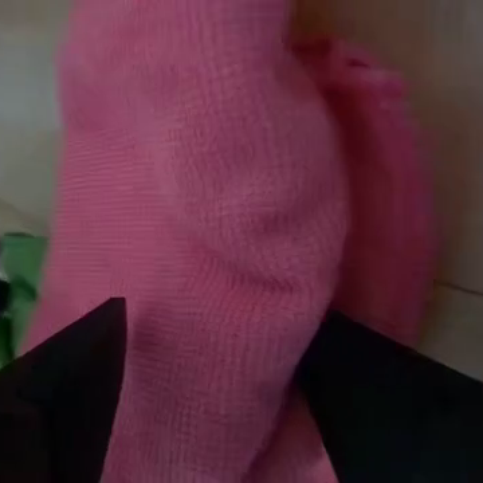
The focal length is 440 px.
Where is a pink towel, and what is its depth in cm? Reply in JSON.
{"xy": [246, 220], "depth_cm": 8.7}
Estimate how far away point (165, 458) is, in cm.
10.5
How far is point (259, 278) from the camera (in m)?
0.092
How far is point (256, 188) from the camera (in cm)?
8.6
